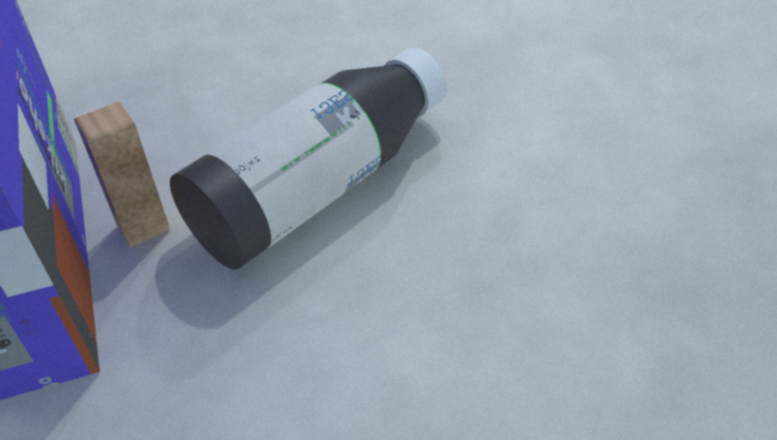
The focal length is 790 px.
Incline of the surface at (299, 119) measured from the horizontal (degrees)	5
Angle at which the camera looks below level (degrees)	47
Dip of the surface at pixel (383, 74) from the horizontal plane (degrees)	22
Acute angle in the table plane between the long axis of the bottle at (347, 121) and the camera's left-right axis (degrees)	46
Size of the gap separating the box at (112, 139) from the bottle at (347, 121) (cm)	0.6
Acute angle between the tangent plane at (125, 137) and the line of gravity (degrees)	0
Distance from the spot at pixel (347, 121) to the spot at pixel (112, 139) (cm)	9.3
